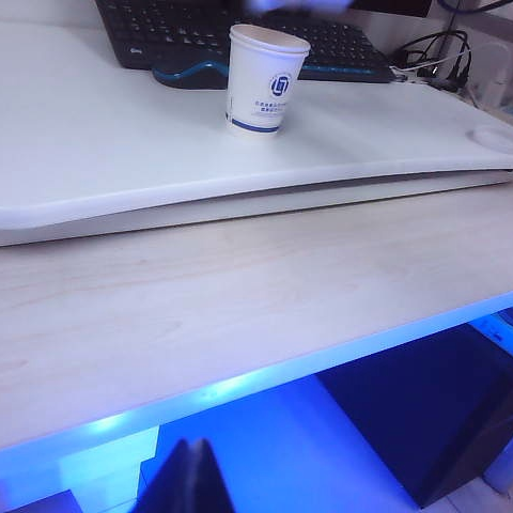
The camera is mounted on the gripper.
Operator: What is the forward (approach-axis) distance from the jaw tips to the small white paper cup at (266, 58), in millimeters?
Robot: 393 millimeters.
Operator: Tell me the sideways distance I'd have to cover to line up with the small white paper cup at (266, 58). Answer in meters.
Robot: Right by 0.026 meters.
